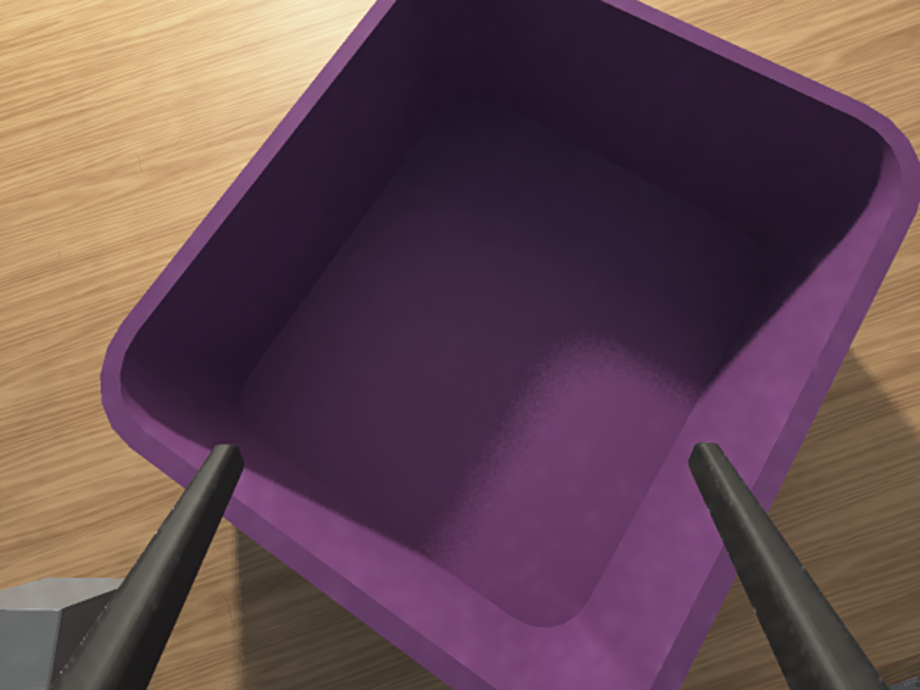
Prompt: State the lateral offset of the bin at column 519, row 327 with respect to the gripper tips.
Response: From here, 2.9 cm right.

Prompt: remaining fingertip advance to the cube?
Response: Close to 1.8 cm.

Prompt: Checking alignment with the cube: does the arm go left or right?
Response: Left, no doubt.

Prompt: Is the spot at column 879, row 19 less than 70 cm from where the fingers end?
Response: yes

